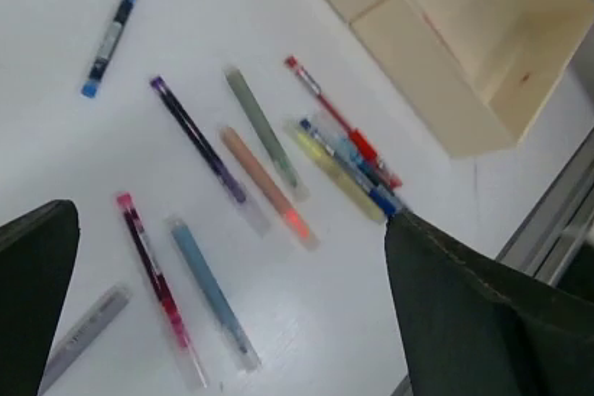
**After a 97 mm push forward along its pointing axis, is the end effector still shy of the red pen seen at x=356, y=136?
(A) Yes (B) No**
A

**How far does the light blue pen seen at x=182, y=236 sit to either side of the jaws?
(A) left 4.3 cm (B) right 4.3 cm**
A

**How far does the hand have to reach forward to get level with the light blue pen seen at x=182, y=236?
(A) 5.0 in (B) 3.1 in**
A

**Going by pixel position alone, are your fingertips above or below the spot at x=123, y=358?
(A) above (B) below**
A

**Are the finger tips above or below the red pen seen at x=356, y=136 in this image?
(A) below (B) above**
A

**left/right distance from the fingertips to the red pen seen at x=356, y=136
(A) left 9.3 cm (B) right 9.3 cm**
B

